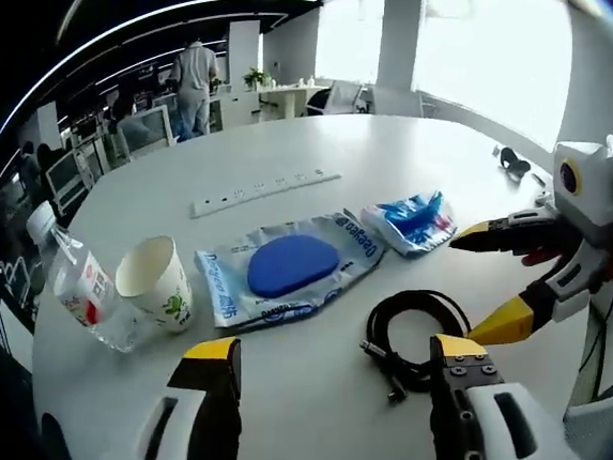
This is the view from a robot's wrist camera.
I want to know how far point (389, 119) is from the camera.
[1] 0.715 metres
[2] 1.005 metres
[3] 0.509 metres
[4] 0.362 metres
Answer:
2
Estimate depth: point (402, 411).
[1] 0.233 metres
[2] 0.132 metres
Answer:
2
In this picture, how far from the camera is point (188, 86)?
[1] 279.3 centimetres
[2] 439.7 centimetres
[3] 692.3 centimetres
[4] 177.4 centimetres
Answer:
4
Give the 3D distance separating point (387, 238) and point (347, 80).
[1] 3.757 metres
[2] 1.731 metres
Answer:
1
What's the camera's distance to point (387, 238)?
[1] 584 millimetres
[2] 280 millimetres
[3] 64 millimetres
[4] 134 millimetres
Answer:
2
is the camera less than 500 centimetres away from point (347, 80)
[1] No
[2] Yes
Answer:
2
